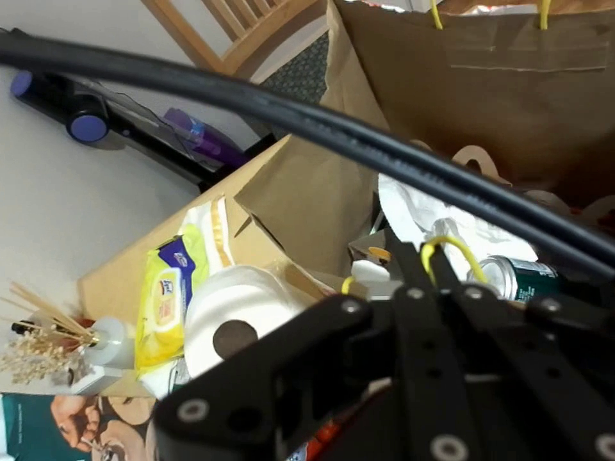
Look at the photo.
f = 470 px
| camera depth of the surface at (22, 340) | 26 inches. |
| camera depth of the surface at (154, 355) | 29 inches. |
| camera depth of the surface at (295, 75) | 51 inches. |
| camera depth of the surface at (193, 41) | 50 inches. |
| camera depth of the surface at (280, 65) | 53 inches. |
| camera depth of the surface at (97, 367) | 30 inches. |
